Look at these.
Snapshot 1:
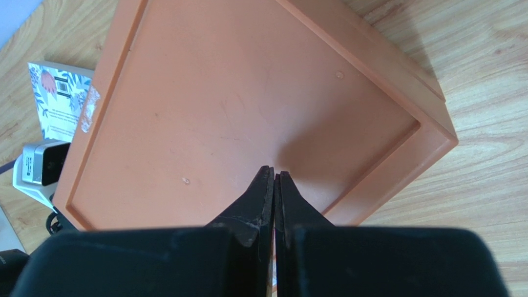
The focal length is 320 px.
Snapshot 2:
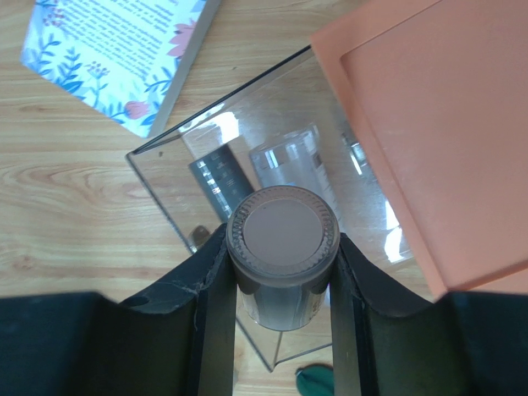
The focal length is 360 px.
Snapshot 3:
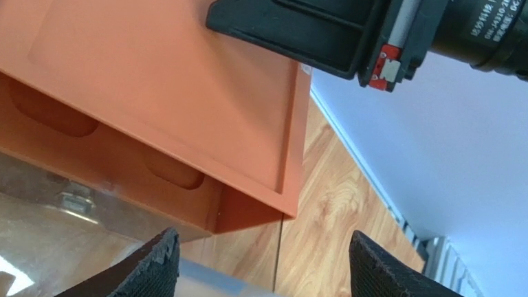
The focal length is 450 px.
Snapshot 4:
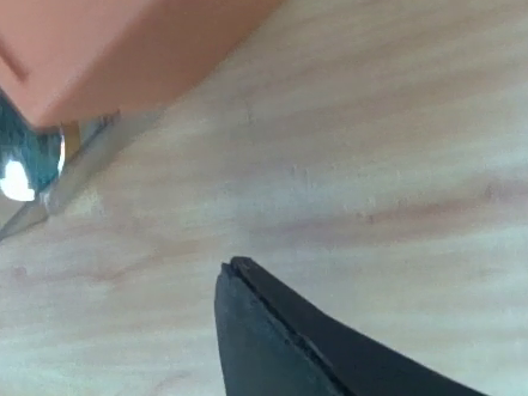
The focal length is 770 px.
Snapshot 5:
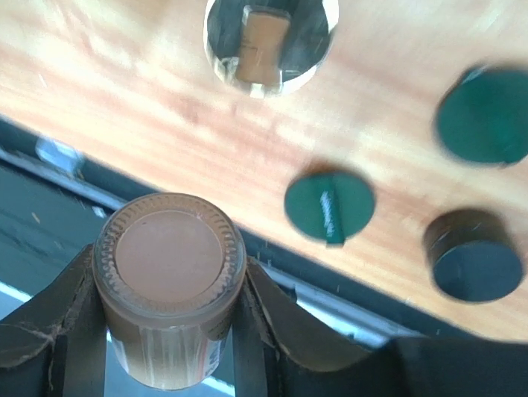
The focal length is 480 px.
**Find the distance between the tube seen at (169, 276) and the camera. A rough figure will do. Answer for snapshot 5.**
12 cm

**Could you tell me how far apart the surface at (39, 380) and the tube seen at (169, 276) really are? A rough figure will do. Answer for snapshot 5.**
6 cm

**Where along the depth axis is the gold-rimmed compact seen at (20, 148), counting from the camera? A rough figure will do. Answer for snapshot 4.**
38 cm

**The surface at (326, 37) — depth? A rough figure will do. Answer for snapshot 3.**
22 cm

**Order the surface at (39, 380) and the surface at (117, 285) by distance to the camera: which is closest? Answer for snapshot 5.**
the surface at (39, 380)

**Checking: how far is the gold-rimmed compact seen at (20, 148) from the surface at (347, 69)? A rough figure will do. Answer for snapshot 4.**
16 cm

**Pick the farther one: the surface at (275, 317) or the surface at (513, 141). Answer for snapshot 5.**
the surface at (513, 141)

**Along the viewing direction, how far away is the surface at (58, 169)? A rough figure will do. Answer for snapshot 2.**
37 cm

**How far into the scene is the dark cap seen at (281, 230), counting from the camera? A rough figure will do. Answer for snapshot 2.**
12 cm

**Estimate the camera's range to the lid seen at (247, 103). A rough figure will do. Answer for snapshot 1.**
15 cm

